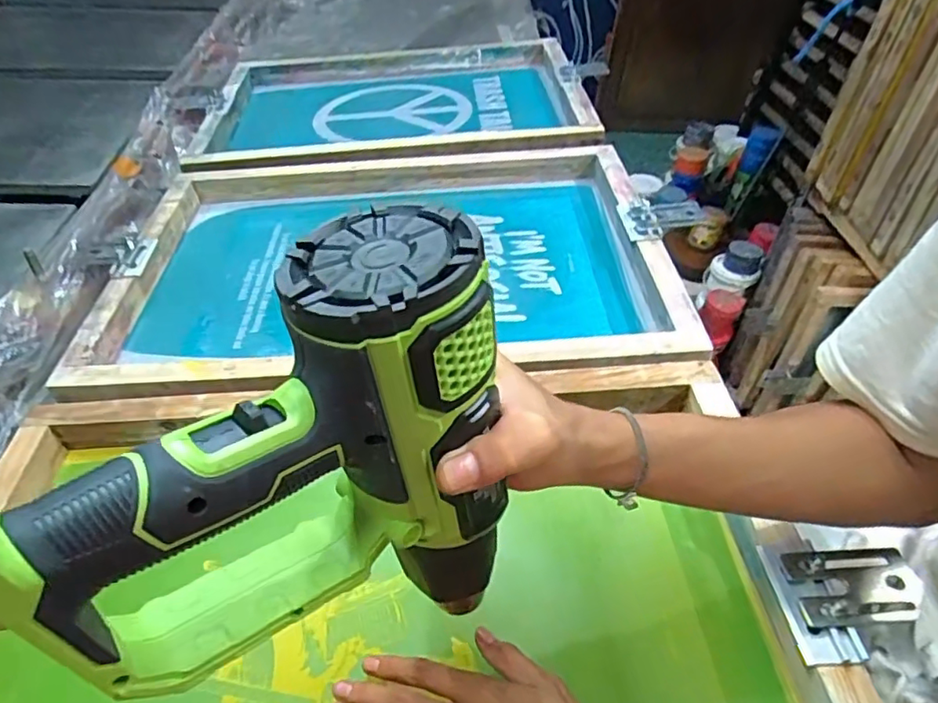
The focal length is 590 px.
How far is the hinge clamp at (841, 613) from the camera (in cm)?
39.2
